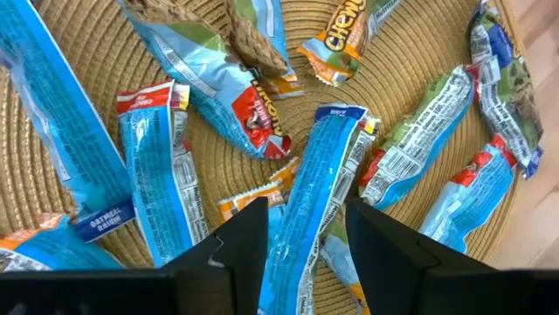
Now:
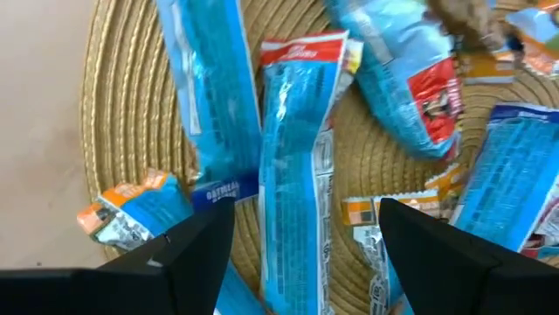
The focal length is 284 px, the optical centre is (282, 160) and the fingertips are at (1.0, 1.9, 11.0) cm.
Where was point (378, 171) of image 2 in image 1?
[241, 175]
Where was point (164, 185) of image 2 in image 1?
[59, 223]
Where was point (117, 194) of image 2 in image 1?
[11, 240]
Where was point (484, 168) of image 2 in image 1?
[304, 158]
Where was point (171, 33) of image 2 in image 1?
[28, 107]
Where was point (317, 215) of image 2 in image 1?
[186, 220]
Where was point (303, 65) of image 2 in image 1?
[143, 111]
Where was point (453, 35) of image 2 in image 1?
[253, 68]
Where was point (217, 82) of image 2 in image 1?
[71, 138]
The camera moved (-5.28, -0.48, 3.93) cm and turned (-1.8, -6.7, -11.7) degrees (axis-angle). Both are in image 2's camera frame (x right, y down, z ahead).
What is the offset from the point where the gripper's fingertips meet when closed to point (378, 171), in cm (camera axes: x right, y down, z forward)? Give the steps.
In image 1: (241, 175)
Lens distortion: small
With the camera's turn undone = (241, 175) rotated by (1.8, 6.7, 11.7) degrees = (273, 161)
Parallax in x = 273 - 378 = -105 px
Pixels from centre = 273 - 282 = -9 px
Depth = (focal length × move right - pixels from centre × move ahead) / parallax = (284 × (-5.28) - (-9) × 3.93) / (-105) = (-1499.52 - (-35.37)) / (-105) = -1464.15 / (-105) = 13.9 cm
Right of the camera = (x - centre x) × depth / focal length = (378 - 282) × 13.9 / 284 = 4.7 cm
Down from the camera = (y - centre y) × depth / focal length = (171 - 160) × 13.9 / 284 = 0.5 cm
Offset = (right, down, depth) - fingertips = (4.7, 0.5, 13.9) - (1.0, 1.9, 11.0) = (3.7, -1.4, 2.9) cm
Would closing now pinch that exact spot? no
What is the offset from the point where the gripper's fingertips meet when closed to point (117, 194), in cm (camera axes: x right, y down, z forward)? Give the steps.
In image 1: (11, 240)
Lens distortion: small
With the camera's turn undone = (11, 240) rotated by (1.8, 6.7, 11.7) degrees = (61, 176)
Parallax in x = 61 - 117 = -56 px
Pixels from centre = 61 - 282 = -221 px
Depth = (focal length × move right - pixels from centre × move ahead) / parallax = (284 × (-5.28) - (-221) × 3.93) / (-56) = (-1499.52 - (-868.53)) / (-56) = -630.99 / (-56) = 11.3 cm
Right of the camera = (x - centre x) × depth / focal length = (117 - 282) × 11.3 / 284 = -6.6 cm
Down from the camera = (y - centre y) × depth / focal length = (194 - 160) × 11.3 / 284 = 1.4 cm
Offset = (right, down, depth) - fingertips = (-6.6, 1.4, 11.3) - (1.0, 1.9, 11.0) = (-7.6, -0.5, 0.3) cm
Would closing now pinch that exact spot? no
